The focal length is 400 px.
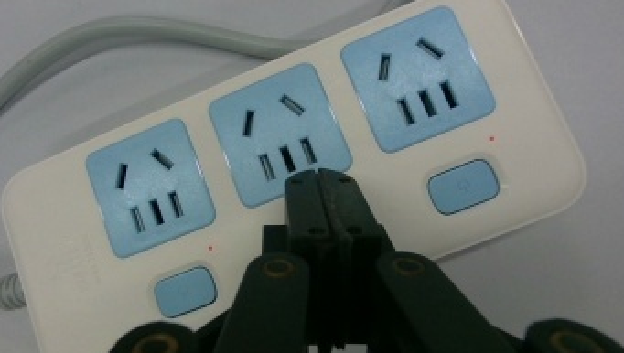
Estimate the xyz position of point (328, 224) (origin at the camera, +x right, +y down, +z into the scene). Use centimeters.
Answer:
(0.3, 0.9, 8.0)

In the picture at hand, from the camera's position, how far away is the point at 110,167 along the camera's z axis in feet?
0.385

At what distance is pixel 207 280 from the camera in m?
0.112

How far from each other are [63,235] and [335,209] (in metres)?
0.089

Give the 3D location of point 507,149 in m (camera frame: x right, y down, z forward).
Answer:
(0.053, -0.007, 0.111)

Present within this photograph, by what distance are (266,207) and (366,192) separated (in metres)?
0.029

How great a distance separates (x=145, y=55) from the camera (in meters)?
0.152

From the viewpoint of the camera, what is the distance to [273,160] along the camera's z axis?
114 mm

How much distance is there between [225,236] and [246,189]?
1.5 centimetres

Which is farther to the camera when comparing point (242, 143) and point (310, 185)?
point (242, 143)

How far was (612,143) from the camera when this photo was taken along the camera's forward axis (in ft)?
0.459

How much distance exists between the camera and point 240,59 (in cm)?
14.9

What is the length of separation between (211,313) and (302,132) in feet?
0.191

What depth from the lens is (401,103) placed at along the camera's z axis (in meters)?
0.114

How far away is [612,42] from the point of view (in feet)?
0.470

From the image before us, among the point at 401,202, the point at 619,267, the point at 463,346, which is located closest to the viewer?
the point at 463,346

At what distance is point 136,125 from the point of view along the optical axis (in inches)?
4.67

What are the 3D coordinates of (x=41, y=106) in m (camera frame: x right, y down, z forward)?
(-0.110, -0.028, 0.153)

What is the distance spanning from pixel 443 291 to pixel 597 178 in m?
0.106

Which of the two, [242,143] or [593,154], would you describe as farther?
[593,154]

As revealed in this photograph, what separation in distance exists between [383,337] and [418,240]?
0.145 feet

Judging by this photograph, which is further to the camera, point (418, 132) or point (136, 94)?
point (136, 94)

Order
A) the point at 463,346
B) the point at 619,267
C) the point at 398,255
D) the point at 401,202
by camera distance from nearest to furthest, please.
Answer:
the point at 463,346, the point at 398,255, the point at 401,202, the point at 619,267
